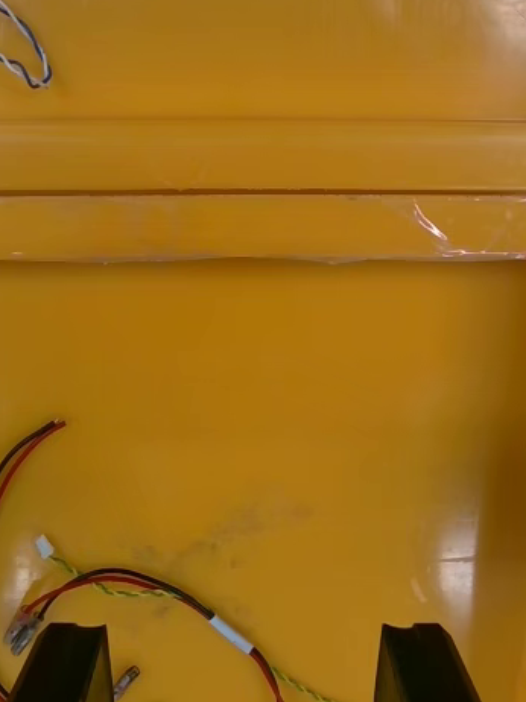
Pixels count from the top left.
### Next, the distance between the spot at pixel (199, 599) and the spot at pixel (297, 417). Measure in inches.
It's about 3.7 inches.

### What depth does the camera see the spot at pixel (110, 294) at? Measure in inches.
It's about 8.4 inches away.

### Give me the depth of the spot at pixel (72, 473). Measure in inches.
It's about 9.2 inches away.

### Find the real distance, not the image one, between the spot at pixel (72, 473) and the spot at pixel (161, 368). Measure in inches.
Roughly 2.2 inches.

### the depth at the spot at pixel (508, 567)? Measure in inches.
About 10.3 inches.

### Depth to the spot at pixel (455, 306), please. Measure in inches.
It's about 8.8 inches away.

